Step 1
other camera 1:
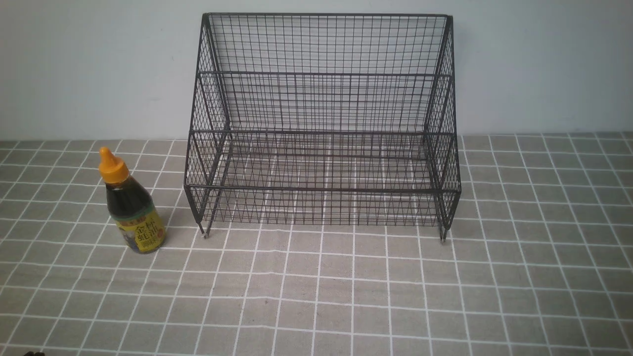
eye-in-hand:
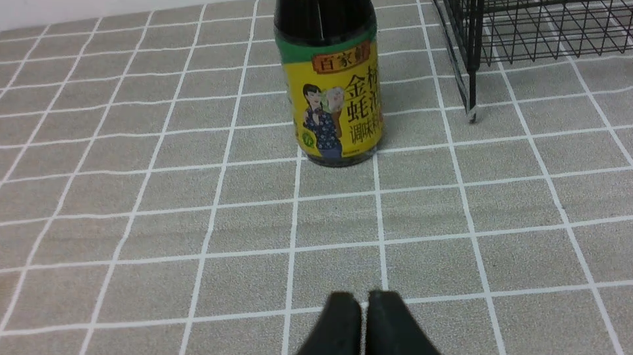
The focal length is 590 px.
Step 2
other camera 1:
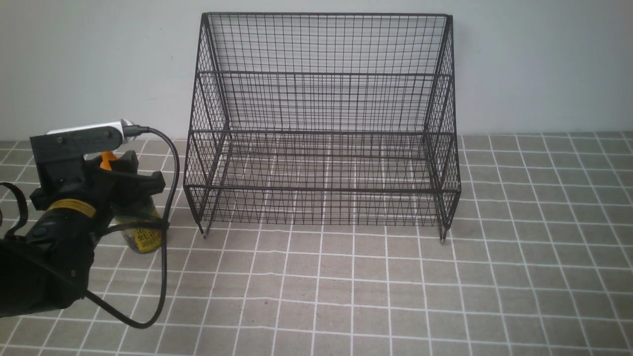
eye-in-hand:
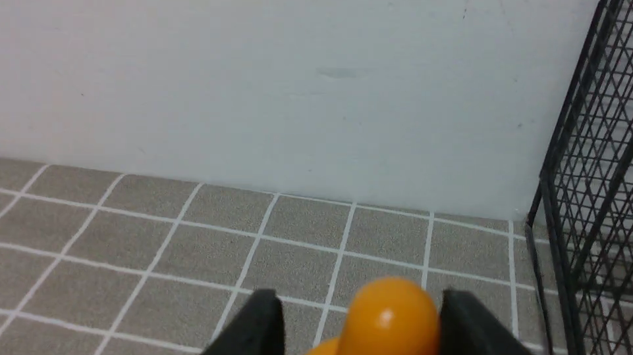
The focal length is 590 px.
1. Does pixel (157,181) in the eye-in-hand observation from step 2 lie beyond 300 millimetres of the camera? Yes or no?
Yes
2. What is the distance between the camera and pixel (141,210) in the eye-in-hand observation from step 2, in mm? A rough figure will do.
355
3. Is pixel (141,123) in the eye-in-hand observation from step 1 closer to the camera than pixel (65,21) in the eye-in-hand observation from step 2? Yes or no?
No
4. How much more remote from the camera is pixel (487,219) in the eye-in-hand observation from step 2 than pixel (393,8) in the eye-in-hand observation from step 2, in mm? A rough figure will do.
70
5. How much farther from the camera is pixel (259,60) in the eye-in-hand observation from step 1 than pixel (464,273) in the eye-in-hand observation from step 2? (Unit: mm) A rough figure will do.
148
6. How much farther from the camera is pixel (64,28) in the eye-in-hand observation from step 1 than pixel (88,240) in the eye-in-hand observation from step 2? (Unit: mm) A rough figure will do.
227
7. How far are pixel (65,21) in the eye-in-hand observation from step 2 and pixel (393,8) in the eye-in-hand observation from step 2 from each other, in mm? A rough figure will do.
178
